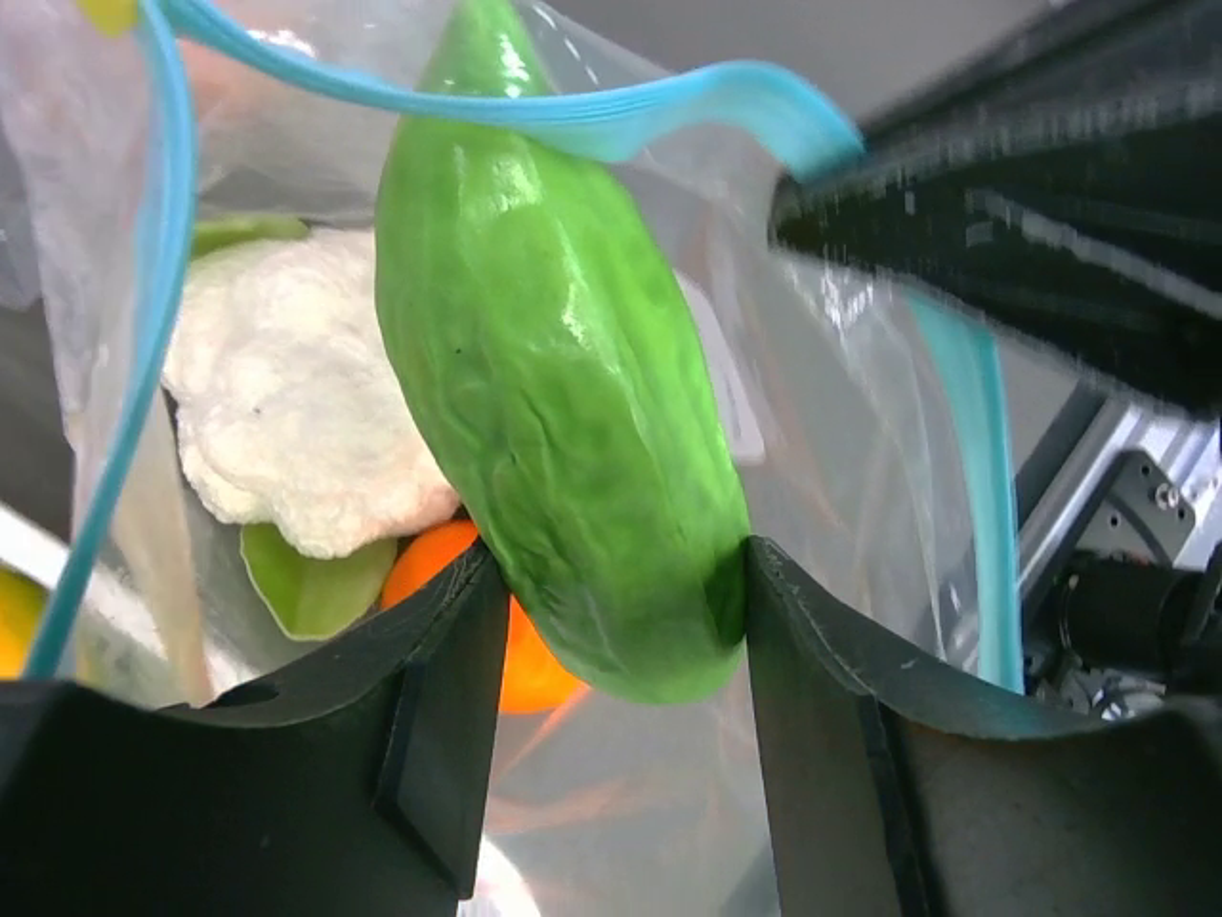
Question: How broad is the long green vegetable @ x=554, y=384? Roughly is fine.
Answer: About 5 centimeters.

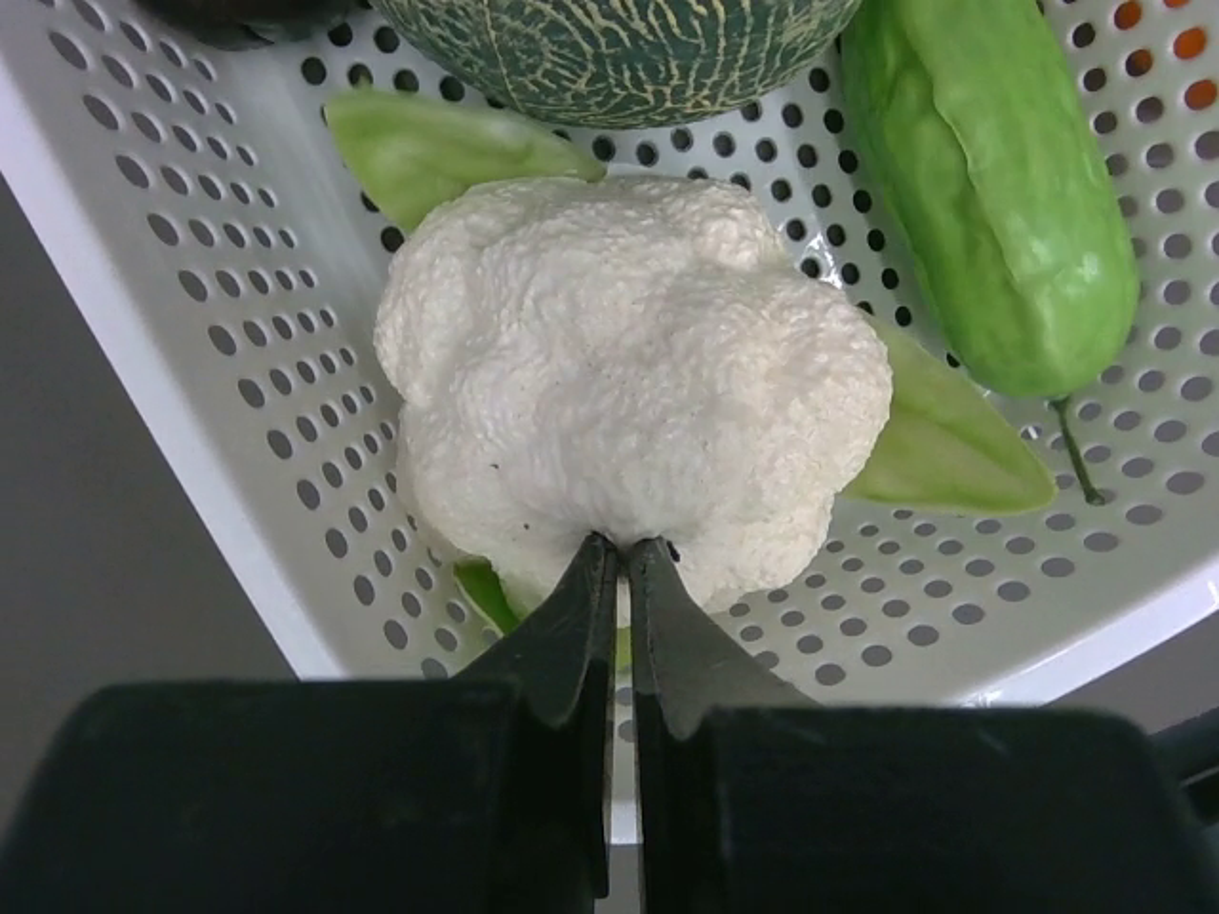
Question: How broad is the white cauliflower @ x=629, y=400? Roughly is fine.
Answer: About 10 centimeters.

